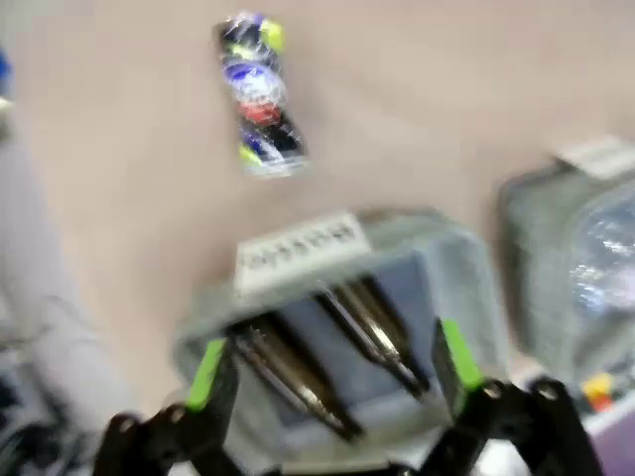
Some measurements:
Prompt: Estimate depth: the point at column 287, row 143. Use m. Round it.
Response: 0.28 m.

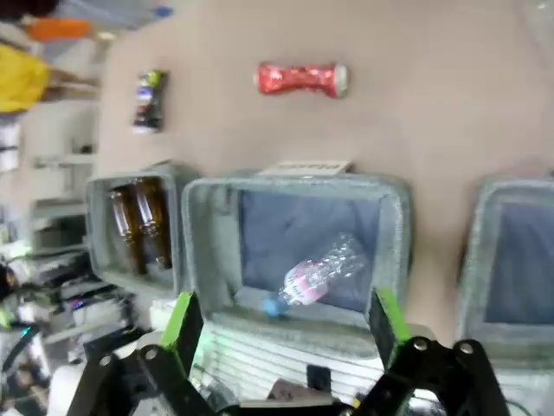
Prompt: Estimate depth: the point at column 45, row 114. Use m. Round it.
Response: 1.67 m.

